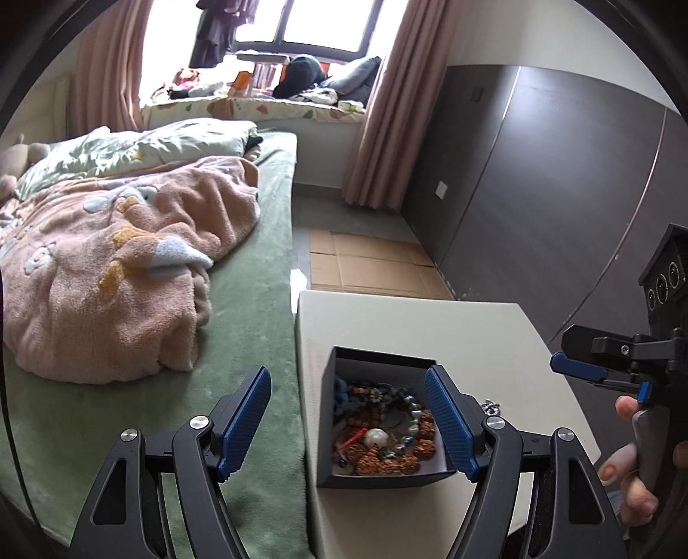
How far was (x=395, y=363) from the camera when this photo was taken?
0.783ft

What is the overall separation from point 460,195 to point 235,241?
1.17m

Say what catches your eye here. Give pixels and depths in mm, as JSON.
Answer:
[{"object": "white table", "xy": [473, 327], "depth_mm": 387}, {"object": "dark wardrobe", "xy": [538, 172], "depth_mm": 695}, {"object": "green sheet", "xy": [258, 301], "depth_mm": 325}, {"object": "black open box", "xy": [379, 357], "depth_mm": 234}, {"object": "pink blanket", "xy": [121, 258], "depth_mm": 187}]

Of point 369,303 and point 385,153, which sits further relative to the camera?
point 385,153

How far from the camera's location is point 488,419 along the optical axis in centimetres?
7.4

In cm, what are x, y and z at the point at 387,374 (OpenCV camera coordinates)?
(3.9, 7.1, 24.3)

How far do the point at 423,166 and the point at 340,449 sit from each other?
1729mm

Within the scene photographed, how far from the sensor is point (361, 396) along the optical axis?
0.23 metres

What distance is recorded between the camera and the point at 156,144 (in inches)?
20.87

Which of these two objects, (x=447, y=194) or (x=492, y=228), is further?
(x=447, y=194)

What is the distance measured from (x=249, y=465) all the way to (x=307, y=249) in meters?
1.14

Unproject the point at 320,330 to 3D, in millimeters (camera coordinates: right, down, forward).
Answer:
(-31, 37, 316)

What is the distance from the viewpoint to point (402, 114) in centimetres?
124.6

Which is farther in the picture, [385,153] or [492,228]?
[385,153]

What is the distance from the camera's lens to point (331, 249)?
1.29 m

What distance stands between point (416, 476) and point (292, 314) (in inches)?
9.45

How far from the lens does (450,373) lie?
310 millimetres

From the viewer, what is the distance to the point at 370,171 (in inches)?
58.60
